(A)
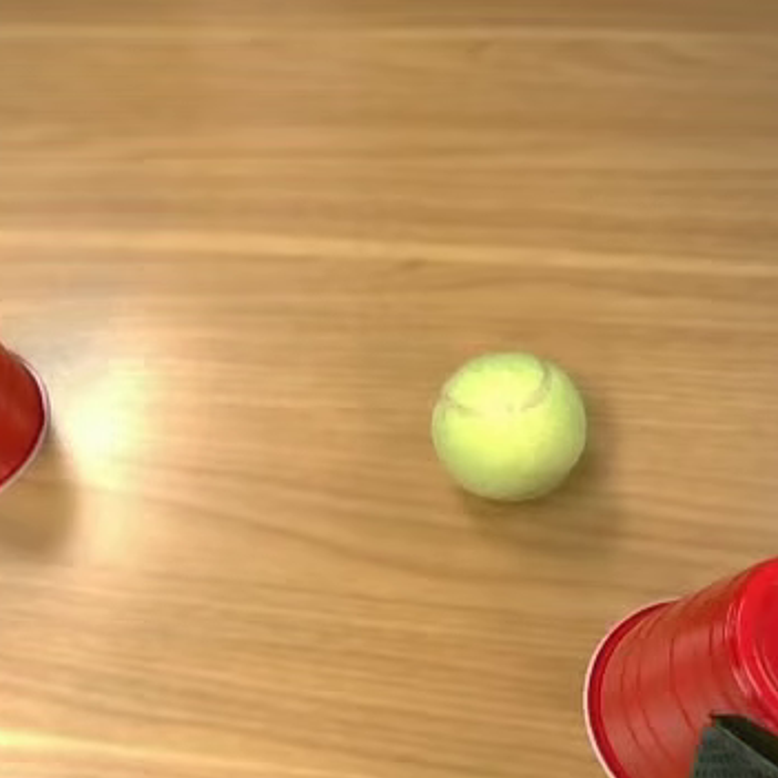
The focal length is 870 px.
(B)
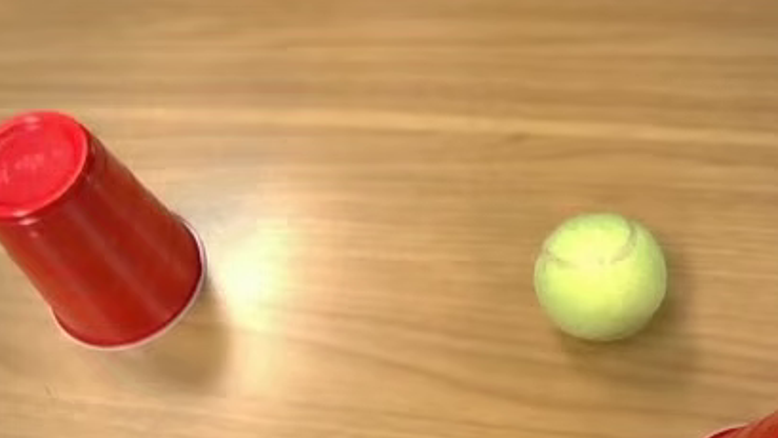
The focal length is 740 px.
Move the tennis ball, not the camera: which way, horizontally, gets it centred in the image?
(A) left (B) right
A
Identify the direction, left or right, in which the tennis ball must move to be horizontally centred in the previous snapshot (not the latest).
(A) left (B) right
A
